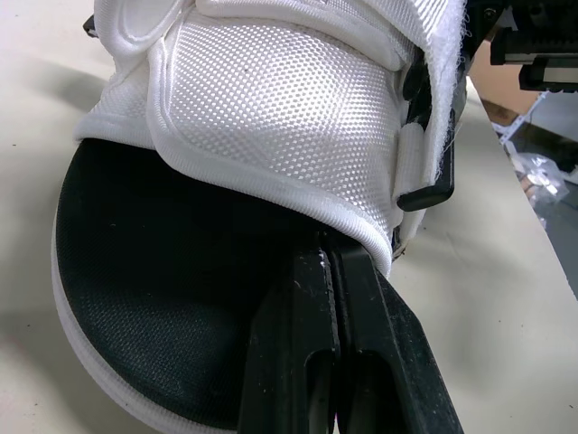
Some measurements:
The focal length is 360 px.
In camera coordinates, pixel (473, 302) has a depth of 0.133 meters.
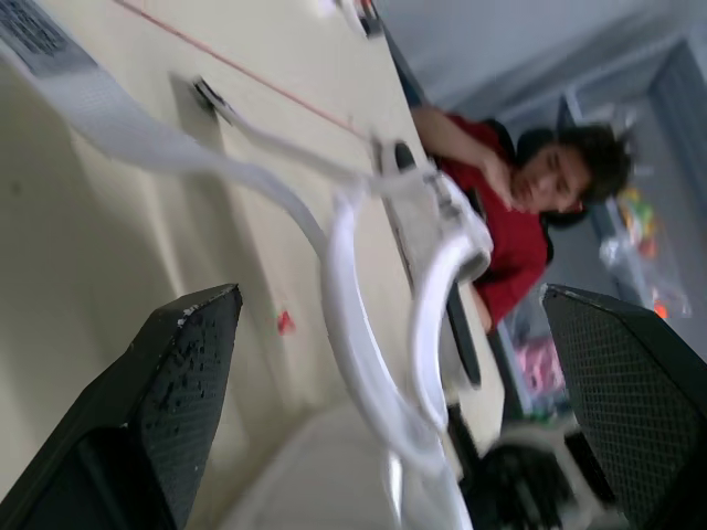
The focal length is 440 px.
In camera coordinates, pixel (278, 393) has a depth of 0.169 meters.
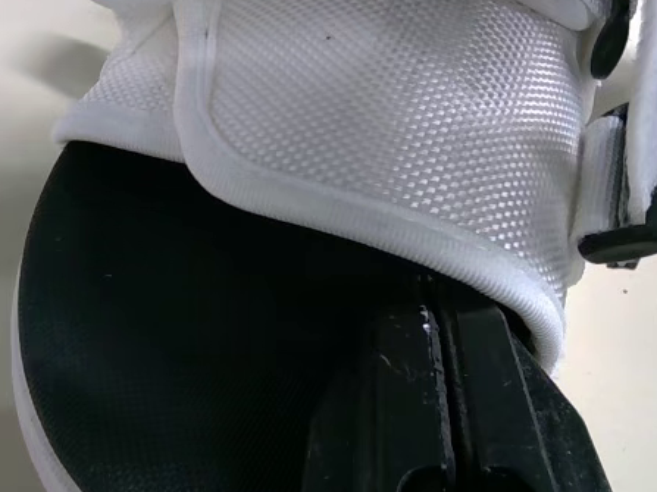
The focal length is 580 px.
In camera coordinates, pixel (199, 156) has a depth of 0.085 meters.
